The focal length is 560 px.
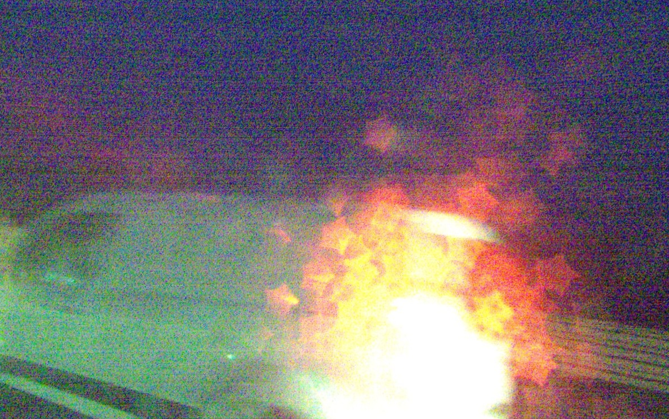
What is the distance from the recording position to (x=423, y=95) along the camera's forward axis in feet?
9.09

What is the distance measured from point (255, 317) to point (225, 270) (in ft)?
1.18

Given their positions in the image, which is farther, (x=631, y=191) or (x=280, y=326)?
(x=280, y=326)

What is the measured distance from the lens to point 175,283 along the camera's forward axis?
315 cm

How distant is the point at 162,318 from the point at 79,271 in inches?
34.9

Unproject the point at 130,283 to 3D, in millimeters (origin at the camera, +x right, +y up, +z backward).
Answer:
(-1288, -449, -3364)

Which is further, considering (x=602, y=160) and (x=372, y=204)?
(x=372, y=204)

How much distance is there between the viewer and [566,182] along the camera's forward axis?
8.12ft

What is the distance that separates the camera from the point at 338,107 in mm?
2861

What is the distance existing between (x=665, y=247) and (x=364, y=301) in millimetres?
46312

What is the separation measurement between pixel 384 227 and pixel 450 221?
319mm

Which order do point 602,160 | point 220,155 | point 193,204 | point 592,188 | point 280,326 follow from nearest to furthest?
point 602,160 < point 592,188 < point 280,326 < point 220,155 < point 193,204

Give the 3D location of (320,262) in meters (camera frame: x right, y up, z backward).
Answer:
(-0.08, -0.27, -2.90)

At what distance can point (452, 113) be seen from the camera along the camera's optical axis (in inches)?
107

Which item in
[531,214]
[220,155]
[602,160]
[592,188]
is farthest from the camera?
[220,155]

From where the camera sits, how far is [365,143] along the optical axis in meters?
2.91

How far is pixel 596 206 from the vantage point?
8.27 feet

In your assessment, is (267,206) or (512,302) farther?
(267,206)

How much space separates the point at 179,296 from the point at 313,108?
1.27 metres

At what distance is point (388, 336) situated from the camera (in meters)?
2.64

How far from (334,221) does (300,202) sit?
9.2 inches

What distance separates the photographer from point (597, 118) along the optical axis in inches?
94.7

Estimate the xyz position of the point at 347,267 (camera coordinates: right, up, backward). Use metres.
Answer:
(0.06, -0.28, -2.84)
